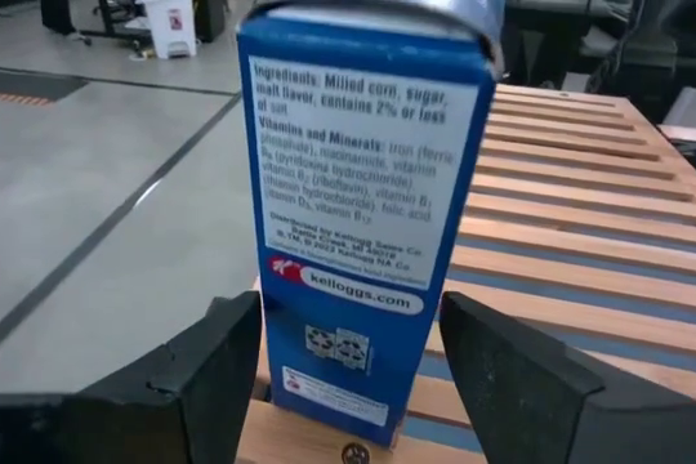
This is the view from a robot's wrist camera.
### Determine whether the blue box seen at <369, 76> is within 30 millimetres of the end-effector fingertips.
Nope.

